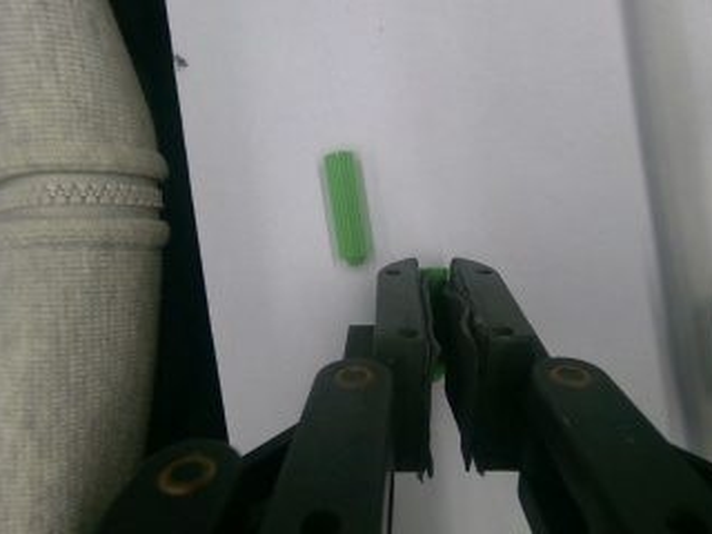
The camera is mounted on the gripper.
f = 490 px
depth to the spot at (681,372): 4.2 inches
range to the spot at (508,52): 4.4 inches
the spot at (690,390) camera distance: 4.2 inches
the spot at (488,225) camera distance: 4.4 inches
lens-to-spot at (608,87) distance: 4.3 inches
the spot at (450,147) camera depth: 4.4 inches
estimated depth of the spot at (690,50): 4.2 inches
